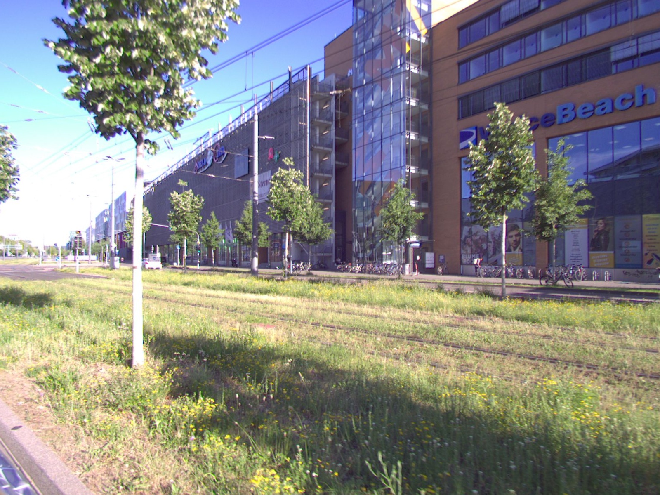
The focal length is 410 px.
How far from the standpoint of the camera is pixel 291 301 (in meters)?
14.7

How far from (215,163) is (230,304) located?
208ft

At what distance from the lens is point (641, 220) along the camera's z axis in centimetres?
2758

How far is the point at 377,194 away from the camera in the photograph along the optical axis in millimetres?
43253

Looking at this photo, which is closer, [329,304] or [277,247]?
[329,304]

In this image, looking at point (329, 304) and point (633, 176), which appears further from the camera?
point (633, 176)

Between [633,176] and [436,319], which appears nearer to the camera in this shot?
[436,319]

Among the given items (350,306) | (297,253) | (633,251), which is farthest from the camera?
(297,253)

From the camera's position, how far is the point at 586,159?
1368 inches

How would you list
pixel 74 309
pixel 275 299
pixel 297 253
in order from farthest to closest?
pixel 297 253 > pixel 275 299 > pixel 74 309

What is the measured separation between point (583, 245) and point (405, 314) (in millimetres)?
24520

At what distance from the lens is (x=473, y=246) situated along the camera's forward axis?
36.6 metres

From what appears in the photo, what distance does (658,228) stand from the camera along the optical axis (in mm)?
26898

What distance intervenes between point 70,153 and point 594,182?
3197cm

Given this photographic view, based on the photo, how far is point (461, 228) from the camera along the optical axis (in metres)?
37.6

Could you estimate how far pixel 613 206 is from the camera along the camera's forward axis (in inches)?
1130

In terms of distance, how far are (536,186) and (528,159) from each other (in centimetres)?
97

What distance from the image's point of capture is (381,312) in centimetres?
1200

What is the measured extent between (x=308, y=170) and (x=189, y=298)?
34888 mm

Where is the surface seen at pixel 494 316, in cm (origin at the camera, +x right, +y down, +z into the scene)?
(427, 174, 1087)

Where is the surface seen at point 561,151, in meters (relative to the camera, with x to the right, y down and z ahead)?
(12.74, -5.15, 23.15)

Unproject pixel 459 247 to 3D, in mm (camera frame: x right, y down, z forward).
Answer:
(11638, 18, 37601)

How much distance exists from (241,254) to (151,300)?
167ft
